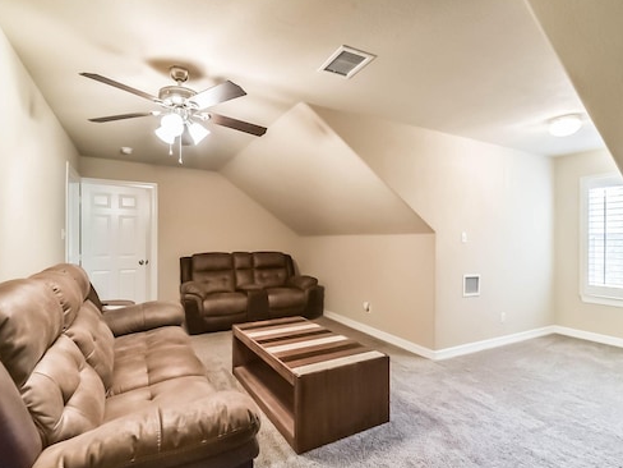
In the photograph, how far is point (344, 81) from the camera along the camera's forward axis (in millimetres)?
2164

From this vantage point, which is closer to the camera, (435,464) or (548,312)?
(435,464)

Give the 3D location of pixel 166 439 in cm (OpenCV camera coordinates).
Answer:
(-47, 65, 95)

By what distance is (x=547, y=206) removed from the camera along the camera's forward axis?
13.8 ft

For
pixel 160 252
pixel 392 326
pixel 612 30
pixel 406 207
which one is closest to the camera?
pixel 612 30

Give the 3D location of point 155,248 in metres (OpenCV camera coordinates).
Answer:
(-2.35, 0.22, 4.42)

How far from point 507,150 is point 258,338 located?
3.51 metres

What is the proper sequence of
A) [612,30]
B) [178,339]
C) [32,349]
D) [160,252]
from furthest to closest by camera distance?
[160,252] > [178,339] > [612,30] > [32,349]

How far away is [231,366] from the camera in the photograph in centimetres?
283

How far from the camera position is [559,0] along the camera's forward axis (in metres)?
1.27

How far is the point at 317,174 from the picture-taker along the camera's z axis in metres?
3.48

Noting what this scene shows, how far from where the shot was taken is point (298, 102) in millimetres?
2539

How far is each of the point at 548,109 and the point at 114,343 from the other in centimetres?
378

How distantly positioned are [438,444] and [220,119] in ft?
8.29

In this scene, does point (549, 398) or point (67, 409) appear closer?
point (67, 409)

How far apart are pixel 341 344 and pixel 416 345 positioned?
154 centimetres

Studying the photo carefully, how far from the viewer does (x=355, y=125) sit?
2772 millimetres

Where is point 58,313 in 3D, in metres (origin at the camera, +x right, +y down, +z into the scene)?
(-1.20, 0.38, 1.36)

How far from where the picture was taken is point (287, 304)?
176 inches

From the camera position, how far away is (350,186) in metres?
3.33

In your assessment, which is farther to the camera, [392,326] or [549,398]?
[392,326]

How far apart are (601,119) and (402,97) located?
1183 mm

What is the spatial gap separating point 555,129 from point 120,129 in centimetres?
408
